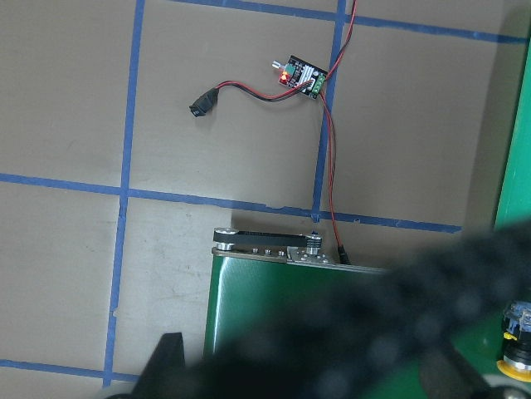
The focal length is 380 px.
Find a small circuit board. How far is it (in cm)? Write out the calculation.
Location: (297, 71)
Edges: (282, 67), (322, 86)
Apparent size = sqrt((322 - 282)^2 + (86 - 67)^2) = 44 px
Physical size ≈ 5.2 cm
Distance from the camera = focal length * physical size / apparent size = 380 * 5.2 / 44 = 44.9 cm
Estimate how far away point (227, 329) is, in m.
0.415
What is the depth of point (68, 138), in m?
0.469
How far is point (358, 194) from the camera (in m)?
0.478
